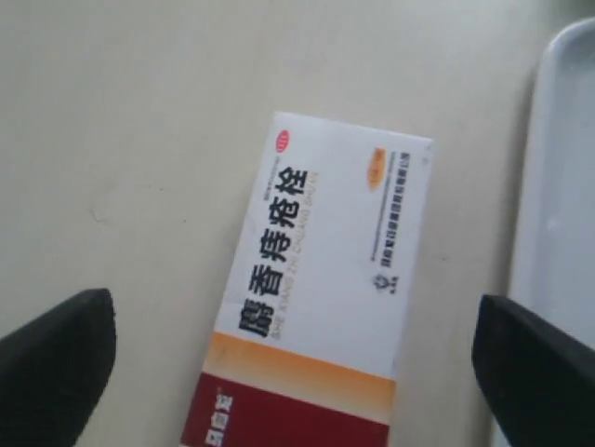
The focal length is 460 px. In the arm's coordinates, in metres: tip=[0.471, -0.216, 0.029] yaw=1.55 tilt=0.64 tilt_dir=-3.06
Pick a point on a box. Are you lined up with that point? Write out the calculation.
Box: at (326, 278)
Where the gripper would land if it went straight down: (305, 325)
Gap right in the picture ≈ 0.006 m
Gap up in the picture ≈ 0.014 m
Picture right, in the arm's axes = (cos(yaw), sin(yaw)) = (cos(1.55), sin(1.55)) = (0.021, 1.000)
Picture up, in the arm's axes = (-sin(yaw), cos(yaw)) = (-1.000, 0.021)
Move = gap right × picture right + gap up × picture up = 0.006 × (0.021, 1.000) + 0.014 × (-1.000, 0.021) = (-0.014, 0.006) m
New position = tip + move = (0.471, -0.216) + (-0.014, 0.006) = (0.457, -0.210) m
Distance to move = √((-0.014)² + 0.006²) = 0.015 m
Lined up (within 0.02 m)? 0.015 < 0.02, so yes
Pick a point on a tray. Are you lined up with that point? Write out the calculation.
Tray: at (558, 186)
Where the gripper would land if it went straight down: (305, 325)
Gap right in the picture ≈ 0.095 m
Gap up in the picture ≈ 0.053 m
Picture right, in the arm's axes = (cos(yaw), sin(yaw)) = (cos(1.55), sin(1.55)) = (0.021, 1.000)
Picture up, in the arm's axes = (-sin(yaw), cos(yaw)) = (-1.000, 0.021)
Move = gap right × picture right + gap up × picture up = 0.095 × (0.021, 1.000) + 0.053 × (-1.000, 0.021) = (-0.051, 0.096) m
New position = tip + move = (0.471, -0.216) + (-0.051, 0.096) = (0.420, -0.120) m
Distance to move = √((-0.051)² + 0.096²) = 0.109 m
Lined up (within 0.02 m)? 0.109 ≥ 0.02, so no
